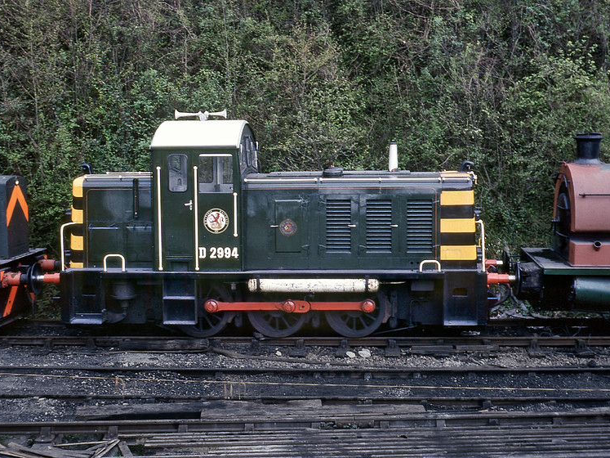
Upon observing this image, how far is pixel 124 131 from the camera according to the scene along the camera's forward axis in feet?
42.7

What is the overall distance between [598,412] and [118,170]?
10.1 metres

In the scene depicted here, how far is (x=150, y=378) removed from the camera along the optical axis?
26.4ft

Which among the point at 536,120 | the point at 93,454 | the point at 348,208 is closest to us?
the point at 93,454

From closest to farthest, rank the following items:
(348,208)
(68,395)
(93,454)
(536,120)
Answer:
(93,454)
(68,395)
(348,208)
(536,120)

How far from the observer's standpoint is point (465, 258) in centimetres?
903

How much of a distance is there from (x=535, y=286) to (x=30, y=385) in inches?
291

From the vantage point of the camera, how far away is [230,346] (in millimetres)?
9217

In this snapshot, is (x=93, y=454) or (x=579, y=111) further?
(x=579, y=111)

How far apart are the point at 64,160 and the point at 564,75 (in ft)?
35.3

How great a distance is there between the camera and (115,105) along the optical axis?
13153 millimetres

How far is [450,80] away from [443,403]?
860 centimetres

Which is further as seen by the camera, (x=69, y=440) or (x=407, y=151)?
(x=407, y=151)

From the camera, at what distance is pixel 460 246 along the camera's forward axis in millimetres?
9020

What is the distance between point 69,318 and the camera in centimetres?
927

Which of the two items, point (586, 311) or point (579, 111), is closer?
point (586, 311)

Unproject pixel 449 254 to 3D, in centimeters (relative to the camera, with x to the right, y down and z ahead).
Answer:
(218, 39, 905)

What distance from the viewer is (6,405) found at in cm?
726

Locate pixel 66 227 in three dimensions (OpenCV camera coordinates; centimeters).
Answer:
(-484, -2, 1220)

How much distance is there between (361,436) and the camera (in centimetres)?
616

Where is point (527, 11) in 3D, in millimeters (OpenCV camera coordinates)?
(5231, -5106, 14053)

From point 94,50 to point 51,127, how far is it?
1956 mm

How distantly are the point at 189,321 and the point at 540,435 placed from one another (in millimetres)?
5175
